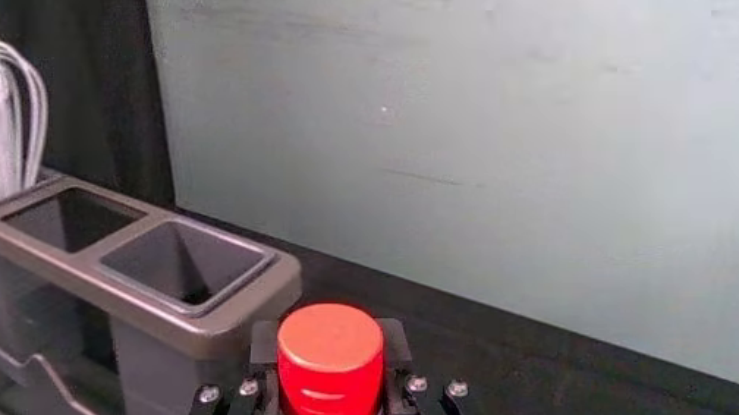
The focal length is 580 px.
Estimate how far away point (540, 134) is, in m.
0.691
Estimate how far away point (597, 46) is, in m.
0.621
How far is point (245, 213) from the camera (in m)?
1.025
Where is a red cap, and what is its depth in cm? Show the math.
Pixel: (329, 354)
Edges: (279, 370), (381, 370)
Size in pixels = 381 - 279 = 102 px
Real size ≈ 2.3 cm
Depth = focal length * real size / size in pixels = 580 * 2.3 / 102 = 13.1 cm
